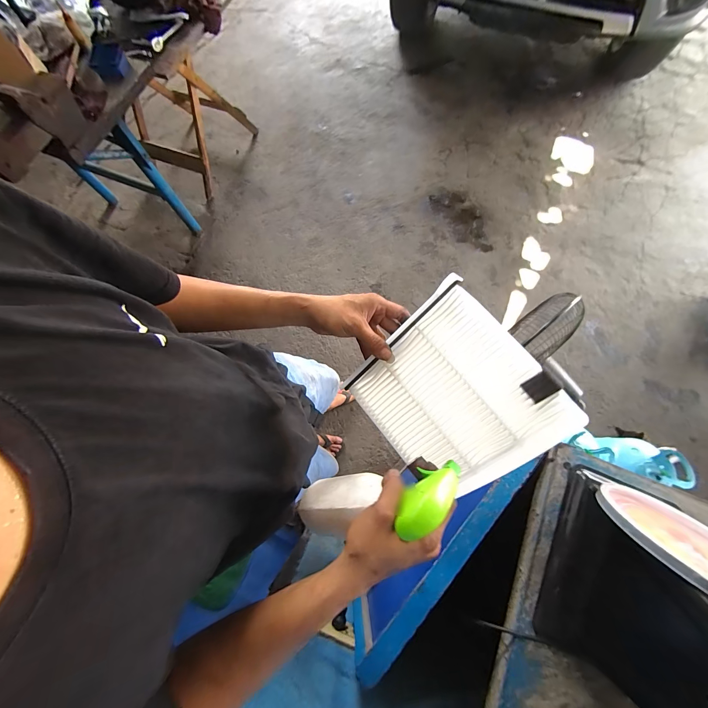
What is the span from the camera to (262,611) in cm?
32.9

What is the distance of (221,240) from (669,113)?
2.772 metres

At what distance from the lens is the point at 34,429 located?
155 mm

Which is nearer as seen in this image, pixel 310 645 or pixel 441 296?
pixel 441 296

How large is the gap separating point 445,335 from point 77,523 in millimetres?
367

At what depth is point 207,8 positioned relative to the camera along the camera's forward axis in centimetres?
124.7

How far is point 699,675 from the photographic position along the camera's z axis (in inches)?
13.60

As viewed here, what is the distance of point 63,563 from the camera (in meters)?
0.156

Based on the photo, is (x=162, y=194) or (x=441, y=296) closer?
(x=441, y=296)

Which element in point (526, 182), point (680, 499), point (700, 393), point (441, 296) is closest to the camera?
point (441, 296)

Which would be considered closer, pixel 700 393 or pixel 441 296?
pixel 441 296

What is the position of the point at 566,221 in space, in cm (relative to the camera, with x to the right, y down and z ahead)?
(118.4, -73.4, 169.4)

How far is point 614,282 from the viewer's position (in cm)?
157.4

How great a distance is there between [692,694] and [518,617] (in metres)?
0.211

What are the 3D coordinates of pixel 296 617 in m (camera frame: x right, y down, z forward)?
(-0.058, 0.265, 0.306)

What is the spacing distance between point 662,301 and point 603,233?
448 millimetres

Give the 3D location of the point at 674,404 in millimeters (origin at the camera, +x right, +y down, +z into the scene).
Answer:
(1481, 235, 1407)

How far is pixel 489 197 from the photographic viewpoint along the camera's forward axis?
178.7cm

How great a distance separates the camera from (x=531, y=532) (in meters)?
0.556

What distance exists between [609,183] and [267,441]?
2314 millimetres

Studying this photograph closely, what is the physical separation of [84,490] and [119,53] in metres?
1.751

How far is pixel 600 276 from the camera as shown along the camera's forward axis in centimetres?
159.2

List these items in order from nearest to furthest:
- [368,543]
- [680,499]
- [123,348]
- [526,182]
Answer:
[123,348]
[368,543]
[680,499]
[526,182]
